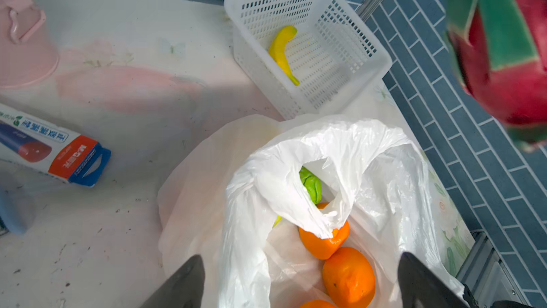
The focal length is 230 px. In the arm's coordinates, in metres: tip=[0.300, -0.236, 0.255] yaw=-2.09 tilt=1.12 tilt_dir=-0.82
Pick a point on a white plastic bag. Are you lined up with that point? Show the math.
White plastic bag: at (380, 164)
Where the gripper would land if lowered vertically: (235, 268)
Gap right in the picture ≈ 0.183 m
Gap up in the picture ≈ 0.119 m
Picture right, in the arm's axes = (cos(yaw), sin(yaw)) = (cos(-2.09), sin(-2.09)) = (-0.496, -0.868)
Picture up, in the arm's axes = (-sin(yaw), cos(yaw)) = (0.868, -0.496)
Move = gap right × picture right + gap up × picture up = 0.183 × (-0.496, -0.868) + 0.119 × (0.868, -0.496) = (0.013, -0.218) m
Goal = tip + move = (0.300, -0.236) + (0.013, -0.218) = (0.313, -0.454) m
Distance to move = √(0.013² + (-0.218)²) = 0.218 m
Lined up (within 0.02 m)? 0.218 ≥ 0.02, so no
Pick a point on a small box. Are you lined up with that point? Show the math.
Small box: at (45, 143)
Where the gripper would land if lowered vertically: (235, 268)
Gap right in the picture ≈ -0.185 m
Gap up in the picture ≈ 0.113 m
Picture right, in the arm's axes = (cos(yaw), sin(yaw)) = (cos(-2.09), sin(-2.09)) = (-0.496, -0.868)
Picture up, in the arm's axes = (-sin(yaw), cos(yaw)) = (0.868, -0.496)
Move = gap right × picture right + gap up × picture up = -0.185 × (-0.496, -0.868) + 0.113 × (0.868, -0.496) = (0.190, 0.105) m
Goal = tip + move = (0.300, -0.236) + (0.190, 0.105) = (0.490, -0.131) m
Distance to move = √(0.190² + 0.105²) = 0.217 m
Lined up (within 0.02 m)? 0.217 ≥ 0.02, so no
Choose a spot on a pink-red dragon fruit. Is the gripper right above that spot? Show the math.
Pink-red dragon fruit: at (523, 45)
Where the gripper would land if lowered vertically: (235, 268)
Gap right in the picture ≈ 0.107 m
Gap up in the picture ≈ 0.104 m
Picture right, in the arm's axes = (cos(yaw), sin(yaw)) = (cos(-2.09), sin(-2.09)) = (-0.496, -0.868)
Picture up, in the arm's axes = (-sin(yaw), cos(yaw)) = (0.868, -0.496)
Move = gap right × picture right + gap up × picture up = 0.107 × (-0.496, -0.868) + 0.104 × (0.868, -0.496) = (0.037, -0.144) m
Goal = tip + move = (0.300, -0.236) + (0.037, -0.144) = (0.337, -0.380) m
Distance to move = √(0.037² + (-0.144)²) = 0.149 m
Lined up (within 0.02 m)? 0.149 ≥ 0.02, so no
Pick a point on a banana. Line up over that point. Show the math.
Banana: at (282, 52)
Where the gripper would land if lowered vertically: (235, 268)
Gap right in the picture ≈ 0.076 m
Gap up in the picture ≈ 0.376 m
Picture right, in the arm's axes = (cos(yaw), sin(yaw)) = (cos(-2.09), sin(-2.09)) = (-0.496, -0.868)
Picture up, in the arm's axes = (-sin(yaw), cos(yaw)) = (0.868, -0.496)
Move = gap right × picture right + gap up × picture up = 0.076 × (-0.496, -0.868) + 0.376 × (0.868, -0.496) = (0.289, -0.252) m
Goal = tip + move = (0.300, -0.236) + (0.289, -0.252) = (0.589, -0.488) m
Distance to move = √(0.289² + (-0.252)²) = 0.383 m
Already lined up (within 0.02 m)? 0.383 ≥ 0.02, so no
